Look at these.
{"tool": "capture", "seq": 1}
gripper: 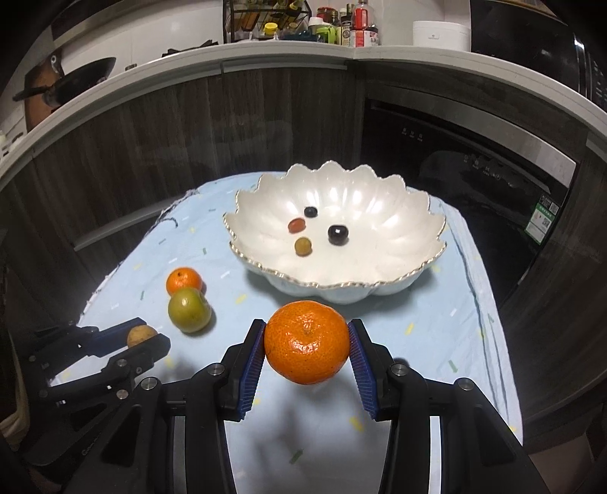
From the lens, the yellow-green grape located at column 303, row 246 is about 0.30 metres away.
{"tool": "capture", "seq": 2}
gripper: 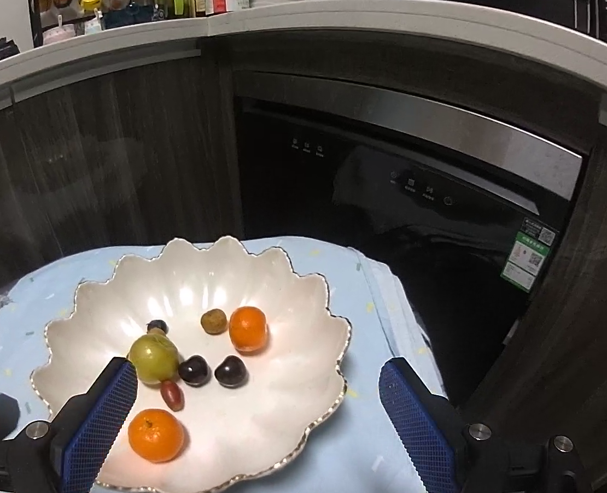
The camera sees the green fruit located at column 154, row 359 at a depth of 0.26 metres.
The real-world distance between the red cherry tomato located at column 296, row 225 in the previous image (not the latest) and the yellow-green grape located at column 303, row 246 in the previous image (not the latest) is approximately 0.05 metres.
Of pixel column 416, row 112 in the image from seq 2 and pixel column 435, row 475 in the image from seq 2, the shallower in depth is pixel column 435, row 475 in the image from seq 2.
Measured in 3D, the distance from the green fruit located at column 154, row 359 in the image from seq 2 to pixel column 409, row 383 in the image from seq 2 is 0.24 metres.
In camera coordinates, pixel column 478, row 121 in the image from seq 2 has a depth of 0.31 metres.
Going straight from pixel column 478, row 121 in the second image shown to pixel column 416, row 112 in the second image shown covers 0.08 metres.
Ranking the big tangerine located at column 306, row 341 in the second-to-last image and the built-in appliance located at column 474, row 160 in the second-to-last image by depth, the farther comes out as the built-in appliance.
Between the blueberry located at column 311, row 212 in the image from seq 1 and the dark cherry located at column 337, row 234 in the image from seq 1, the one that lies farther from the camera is the blueberry.
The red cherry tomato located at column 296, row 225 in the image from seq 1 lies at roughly 0.34 metres from the camera.
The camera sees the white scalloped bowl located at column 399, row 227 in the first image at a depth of 0.33 metres.
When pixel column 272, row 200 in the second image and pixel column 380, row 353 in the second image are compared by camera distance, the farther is pixel column 272, row 200 in the second image.
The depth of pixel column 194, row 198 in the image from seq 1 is 0.44 metres.
